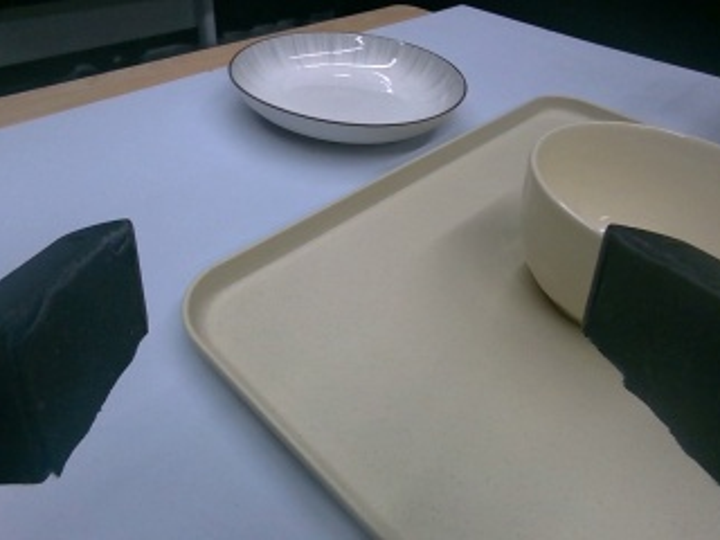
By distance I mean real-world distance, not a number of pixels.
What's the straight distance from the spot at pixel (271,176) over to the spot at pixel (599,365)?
21.5 centimeters.
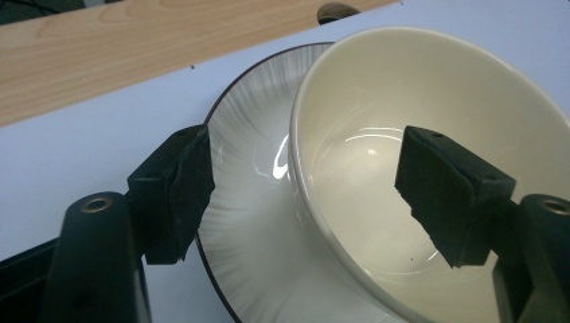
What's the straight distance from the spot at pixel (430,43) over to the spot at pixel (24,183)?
20.4 centimeters.
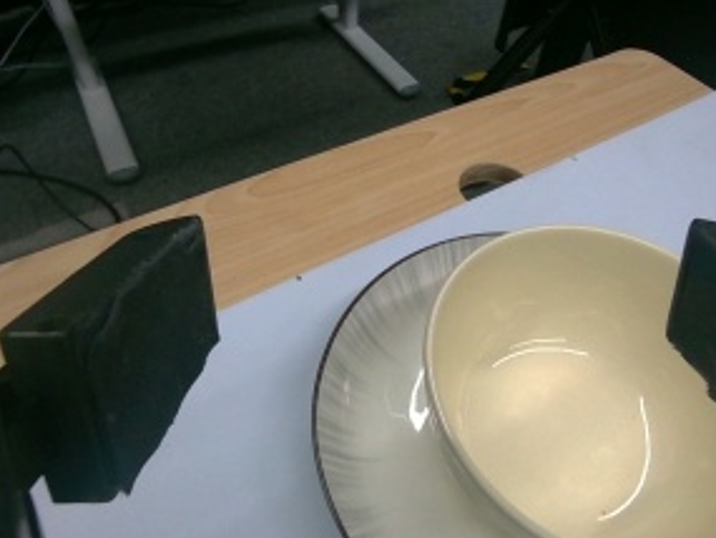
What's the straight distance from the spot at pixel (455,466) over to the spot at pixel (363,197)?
21.2 centimeters.
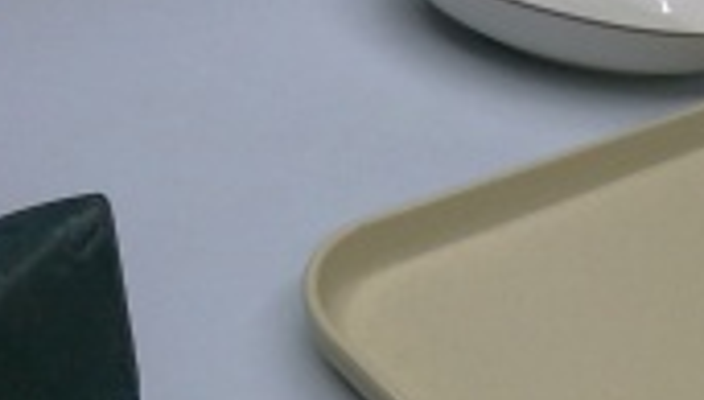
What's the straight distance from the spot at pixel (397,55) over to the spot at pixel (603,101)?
8.2 centimeters.
